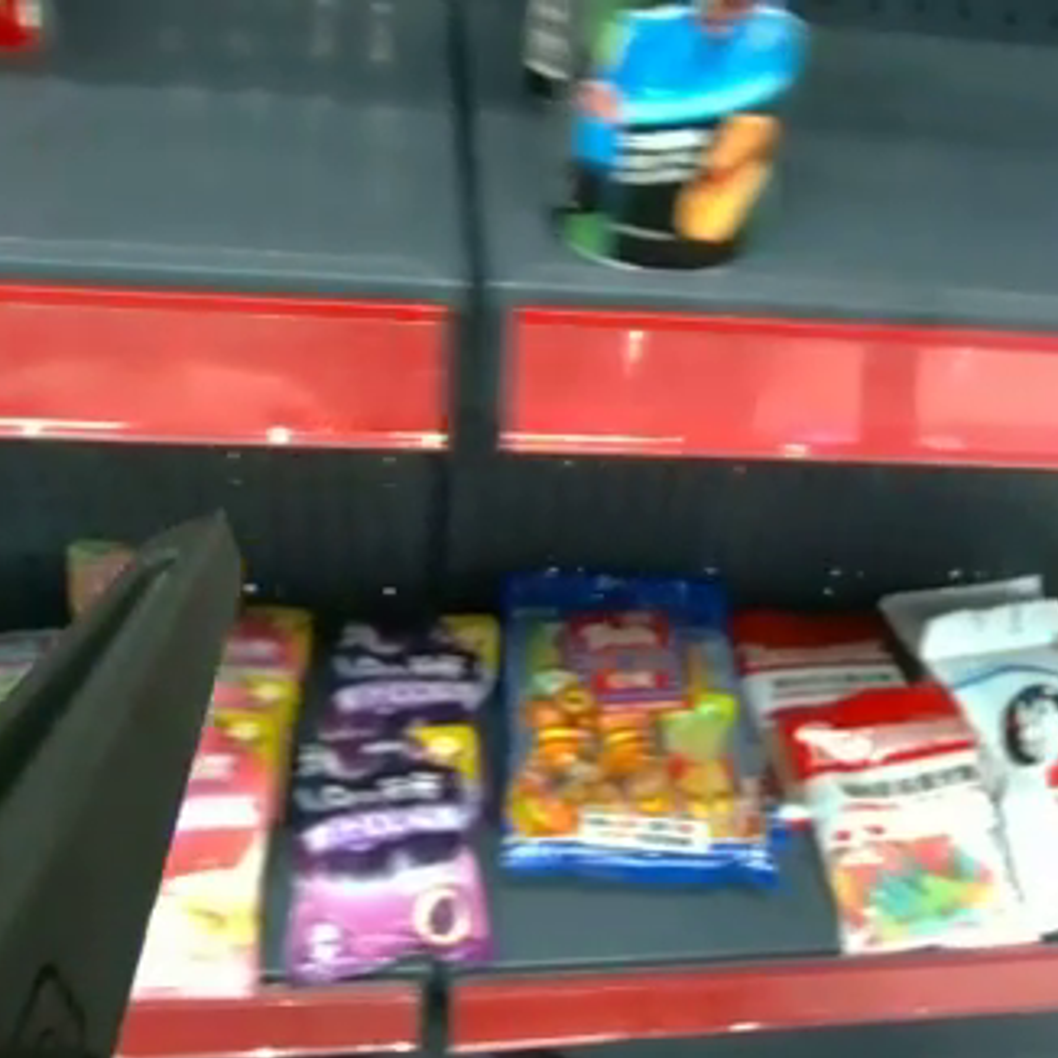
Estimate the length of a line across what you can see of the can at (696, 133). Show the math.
Actual size ≈ 5.8 cm
Endpoints: (568, 100), (772, 153)
Size in pixels = sqrt((772 - 568)^2 + (153 - 100)^2) = 211 px
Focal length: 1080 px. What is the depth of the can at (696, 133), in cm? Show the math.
Depth = focal length * actual size / size in pixels = 1080 * 5.8 / 211 = 29.7 cm
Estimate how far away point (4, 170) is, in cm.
32.3
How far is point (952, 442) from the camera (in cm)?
32.2
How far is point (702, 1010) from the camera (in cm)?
61.4
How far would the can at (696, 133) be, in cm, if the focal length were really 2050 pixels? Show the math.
Depth = focal length * actual size / size in pixels = 2050 * 5.8 / 211 = 56.4 cm
